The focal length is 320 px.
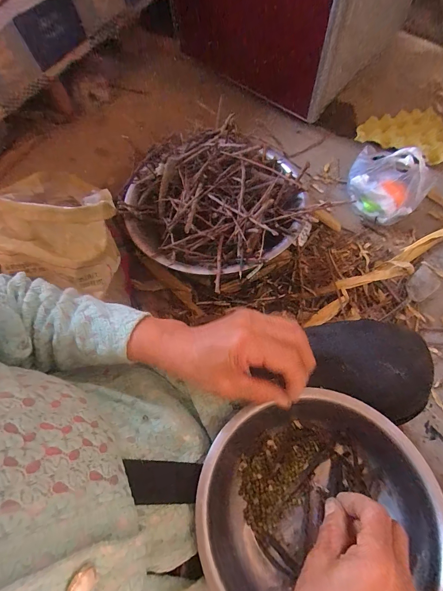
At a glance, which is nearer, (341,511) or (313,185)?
(341,511)

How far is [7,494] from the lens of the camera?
0.170 metres

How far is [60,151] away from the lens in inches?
35.94

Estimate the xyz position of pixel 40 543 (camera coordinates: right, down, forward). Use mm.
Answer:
(-97, 133, 167)

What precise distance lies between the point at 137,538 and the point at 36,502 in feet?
0.224

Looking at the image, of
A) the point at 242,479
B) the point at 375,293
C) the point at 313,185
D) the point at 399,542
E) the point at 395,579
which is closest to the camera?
the point at 395,579

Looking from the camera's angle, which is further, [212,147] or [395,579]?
[212,147]

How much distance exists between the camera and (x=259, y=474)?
0.323 metres

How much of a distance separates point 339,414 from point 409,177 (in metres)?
0.629

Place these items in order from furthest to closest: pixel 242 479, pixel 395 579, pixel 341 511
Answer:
pixel 242 479
pixel 341 511
pixel 395 579

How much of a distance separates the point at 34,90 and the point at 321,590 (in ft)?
3.546

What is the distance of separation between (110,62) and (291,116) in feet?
1.670

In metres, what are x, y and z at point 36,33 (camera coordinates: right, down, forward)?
(-0.408, -0.575, 0.719)

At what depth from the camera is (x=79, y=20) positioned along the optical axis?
743 millimetres

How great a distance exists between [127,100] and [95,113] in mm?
103

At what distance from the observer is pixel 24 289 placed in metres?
0.313

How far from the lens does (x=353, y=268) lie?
2.528 ft

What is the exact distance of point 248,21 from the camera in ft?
2.548

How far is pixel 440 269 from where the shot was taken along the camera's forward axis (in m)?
0.764

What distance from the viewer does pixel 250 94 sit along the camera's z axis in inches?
35.13

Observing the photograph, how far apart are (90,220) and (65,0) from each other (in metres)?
0.535

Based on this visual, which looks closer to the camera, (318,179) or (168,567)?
(168,567)

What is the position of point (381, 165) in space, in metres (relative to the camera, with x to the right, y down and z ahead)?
(0.375, -0.305, 0.748)
